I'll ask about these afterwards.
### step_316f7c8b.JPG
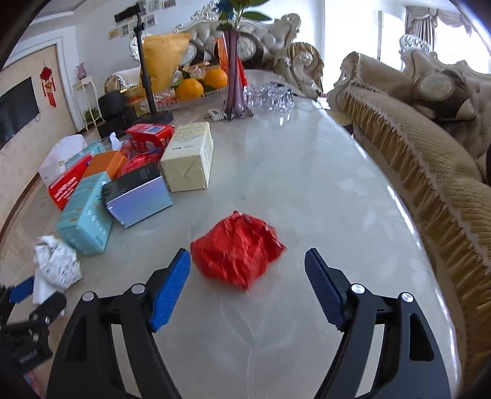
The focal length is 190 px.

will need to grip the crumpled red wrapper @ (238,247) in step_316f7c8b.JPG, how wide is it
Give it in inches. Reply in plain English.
roughly 2.1 in

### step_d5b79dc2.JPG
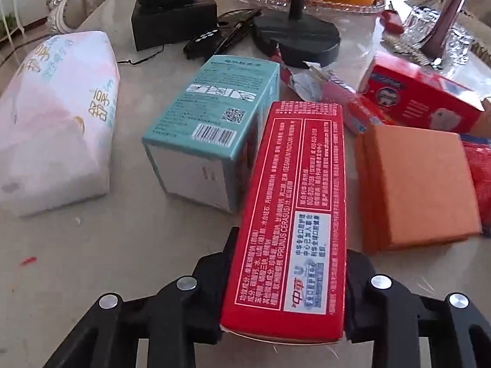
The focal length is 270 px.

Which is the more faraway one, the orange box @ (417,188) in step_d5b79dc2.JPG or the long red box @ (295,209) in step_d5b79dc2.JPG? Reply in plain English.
The orange box is deeper.

